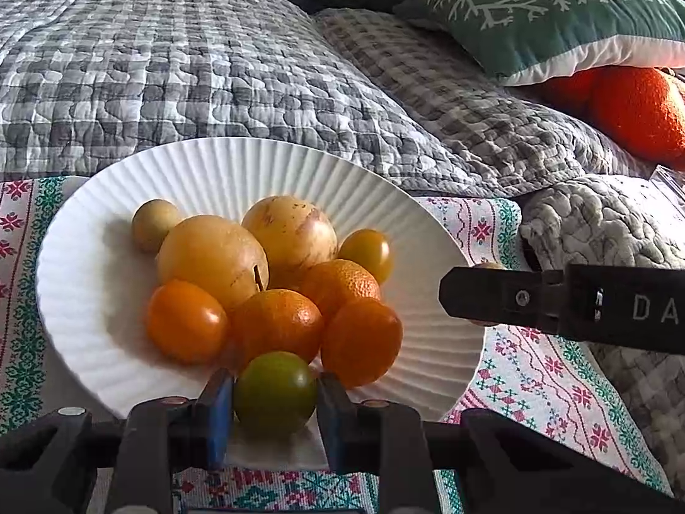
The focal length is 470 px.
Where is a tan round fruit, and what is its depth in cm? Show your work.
Pixel: (209, 253)
Edges: (166, 238), (267, 283)
Span in the image = sqrt((267 - 166)**2 + (283 - 238)**2) = 111 px
True span ~ 4.8 cm
Depth = focal length * true span / span in the image = 470 * 4.8 / 111 = 20.3 cm
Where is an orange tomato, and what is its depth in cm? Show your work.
Pixel: (184, 321)
Edges: (148, 304), (225, 342)
Span in the image = sqrt((225 - 148)**2 + (342 - 304)**2) = 86 px
True span ~ 3.4 cm
Depth = focal length * true span / span in the image = 470 * 3.4 / 86 = 18.6 cm
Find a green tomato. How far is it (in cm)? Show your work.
Pixel: (275, 389)
Edges: (275, 352), (275, 437)
Span in the image = 437 - 352 = 85 px
True span ~ 2.8 cm
Depth = focal length * true span / span in the image = 470 * 2.8 / 85 = 15.5 cm
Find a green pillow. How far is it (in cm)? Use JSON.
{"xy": [531, 19], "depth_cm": 37.3}
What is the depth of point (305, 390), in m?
0.145
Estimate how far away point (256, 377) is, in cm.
14.6
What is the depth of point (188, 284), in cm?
18.5
